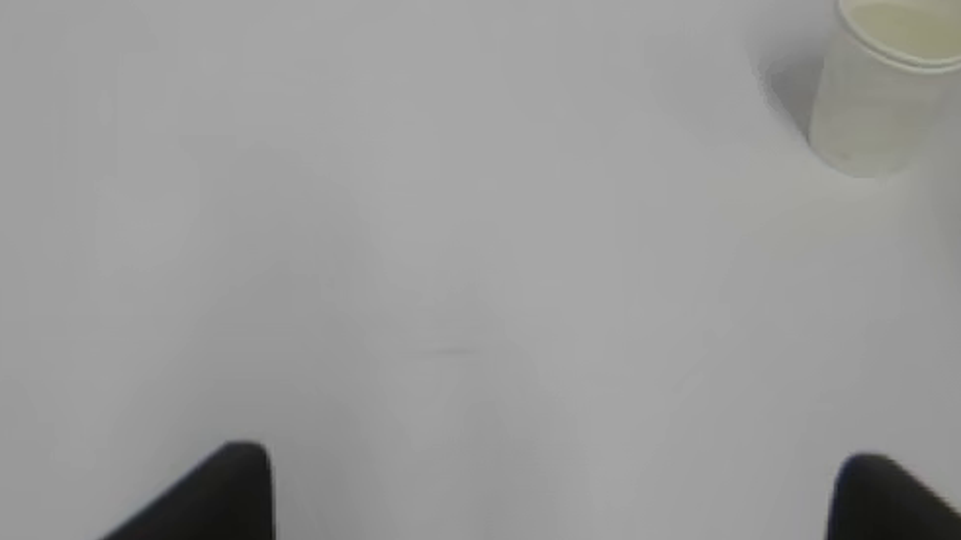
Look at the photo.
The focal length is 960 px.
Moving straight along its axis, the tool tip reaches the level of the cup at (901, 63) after 323 millimetres.
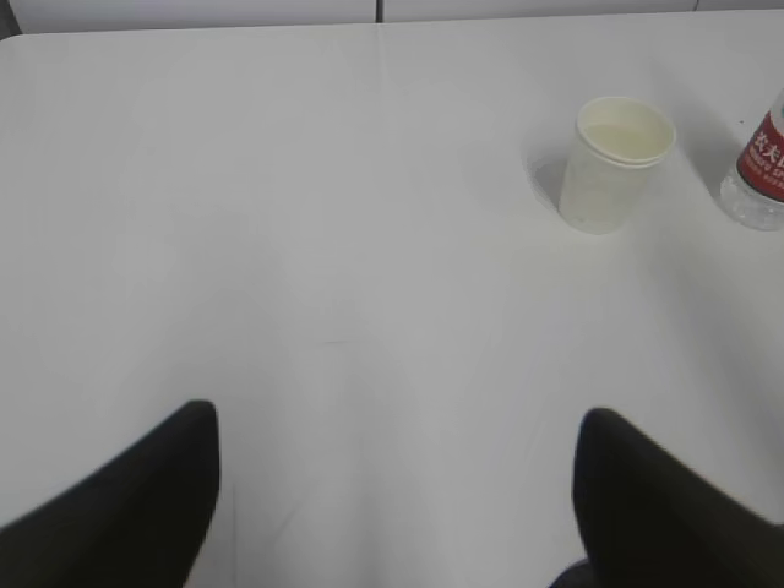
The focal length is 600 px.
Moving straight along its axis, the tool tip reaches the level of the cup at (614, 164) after 325 millimetres.
